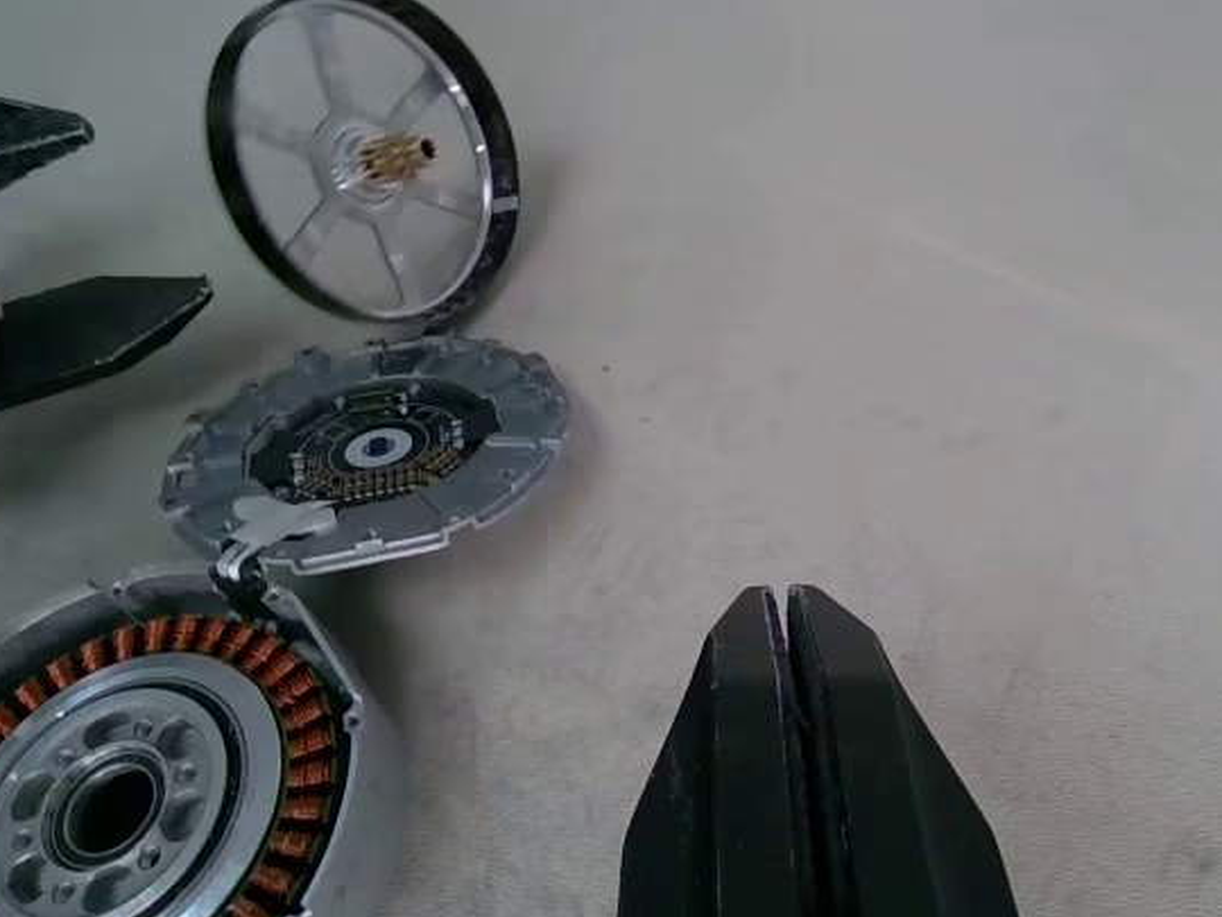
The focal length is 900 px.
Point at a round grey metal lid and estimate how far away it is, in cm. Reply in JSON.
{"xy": [354, 458], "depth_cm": 19.8}
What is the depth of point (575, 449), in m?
0.214
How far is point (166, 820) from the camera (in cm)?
14.6
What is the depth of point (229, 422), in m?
0.204
